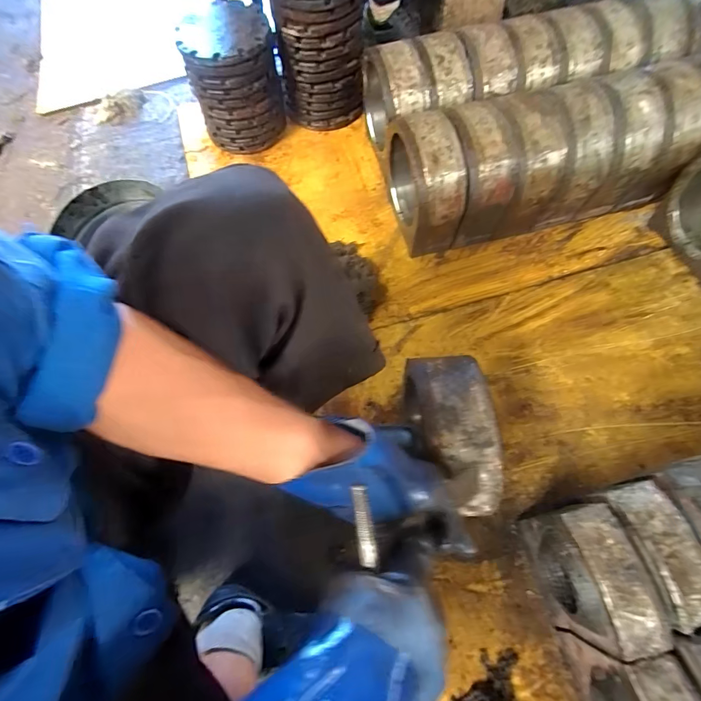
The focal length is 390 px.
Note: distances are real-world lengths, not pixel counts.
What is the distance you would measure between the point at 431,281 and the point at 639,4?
657mm

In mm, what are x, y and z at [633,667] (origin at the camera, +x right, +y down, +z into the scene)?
(314, 352, 427)

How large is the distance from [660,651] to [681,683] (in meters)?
0.028

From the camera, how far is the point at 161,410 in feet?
0.949

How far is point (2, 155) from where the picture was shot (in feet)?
3.330

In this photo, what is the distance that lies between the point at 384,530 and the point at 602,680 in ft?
1.264

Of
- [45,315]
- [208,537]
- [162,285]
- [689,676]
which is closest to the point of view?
[45,315]

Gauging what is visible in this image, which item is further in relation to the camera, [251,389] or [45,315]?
[251,389]

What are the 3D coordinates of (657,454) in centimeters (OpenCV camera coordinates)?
(53.1, 18.0, 66.7)

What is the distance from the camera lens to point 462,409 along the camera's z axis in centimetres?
48.4

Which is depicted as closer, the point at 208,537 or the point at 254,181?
the point at 254,181

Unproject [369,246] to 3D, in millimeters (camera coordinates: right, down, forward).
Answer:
(45, -241, 892)

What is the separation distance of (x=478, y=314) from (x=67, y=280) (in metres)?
0.712

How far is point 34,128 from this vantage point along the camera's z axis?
3.444ft

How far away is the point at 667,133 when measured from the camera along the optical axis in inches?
26.97

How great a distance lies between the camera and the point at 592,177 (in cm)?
72.0

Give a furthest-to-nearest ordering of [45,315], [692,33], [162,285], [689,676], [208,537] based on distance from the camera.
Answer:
[692,33] > [208,537] > [689,676] > [162,285] > [45,315]

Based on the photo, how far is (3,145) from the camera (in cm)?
102.3

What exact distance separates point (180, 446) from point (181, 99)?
44.85 inches

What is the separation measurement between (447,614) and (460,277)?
2.046ft

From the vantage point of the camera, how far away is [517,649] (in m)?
0.573

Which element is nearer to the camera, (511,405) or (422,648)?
(422,648)

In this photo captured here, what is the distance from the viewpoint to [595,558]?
1.496 ft
